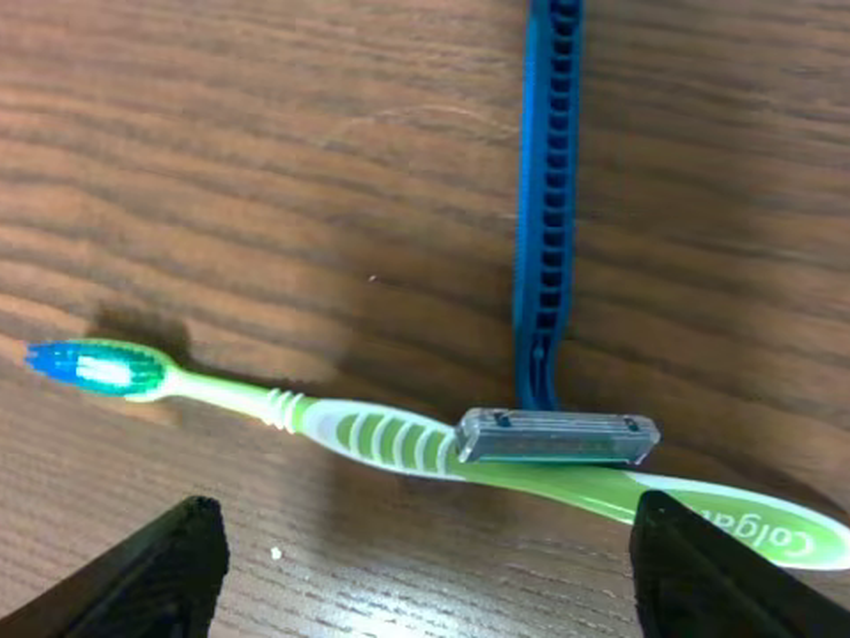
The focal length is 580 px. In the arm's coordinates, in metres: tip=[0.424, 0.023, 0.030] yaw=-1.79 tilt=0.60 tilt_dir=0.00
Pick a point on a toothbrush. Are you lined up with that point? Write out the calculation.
Toothbrush: at (386, 436)
Spot straight below the gripper: (434, 487)
Error right in the image ≈ -0.009 m
Error up in the image ≈ 0.012 m
Image right, in the arm's axes = (cos(yaw), sin(yaw)) = (cos(-1.79), sin(-1.79)) = (-0.217, -0.976)
Image up, in the arm's axes = (-sin(yaw), cos(yaw)) = (0.976, -0.217)
Move = error right × image right + error up × image up = -0.009 × (-0.217, -0.976) + 0.012 × (0.976, -0.217) = (0.014, 0.006) m
New position = tip + move = (0.424, 0.023) + (0.014, 0.006) = (0.438, 0.029) m
Length of the move = √(0.014² + 0.006²) = 0.015 m
Lined up (within 0.02 m)? 0.015 < 0.02, so yes
